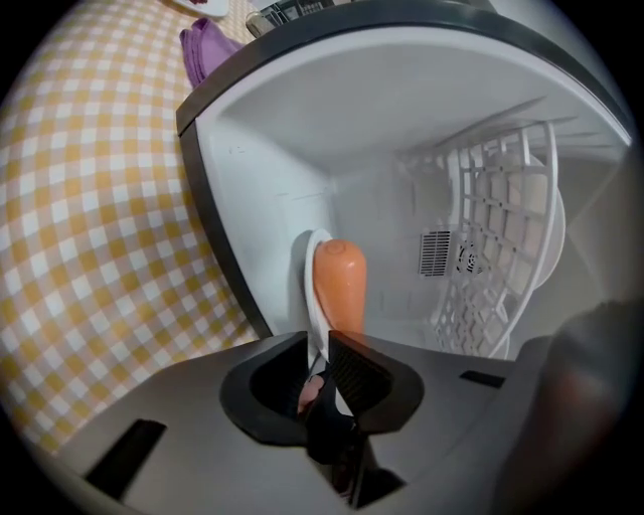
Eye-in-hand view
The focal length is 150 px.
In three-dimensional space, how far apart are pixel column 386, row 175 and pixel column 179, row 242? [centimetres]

Approx. 23.0 cm.

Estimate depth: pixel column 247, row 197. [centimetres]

Approx. 7.6 cm.

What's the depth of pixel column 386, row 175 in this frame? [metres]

Approx. 0.181 m.

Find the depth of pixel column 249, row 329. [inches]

Approx. 4.7 in.

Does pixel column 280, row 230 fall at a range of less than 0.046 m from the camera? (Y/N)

N.

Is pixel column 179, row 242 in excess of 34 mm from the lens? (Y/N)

Y.

